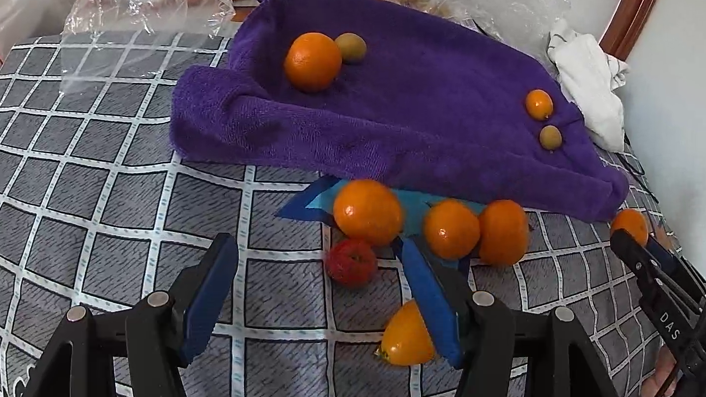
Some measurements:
**Question:** Suppose a person claims the small greenish-brown fruit at (351, 47) is closer to the lens than the small red fruit at (351, 262). Is that person right or wrong?
**Answer:** wrong

**Question:** Does reaching the small orange fruit at (407, 336) with the camera take a longer move than reaching the small greenish-brown fruit at (351, 47)?
**Answer:** no

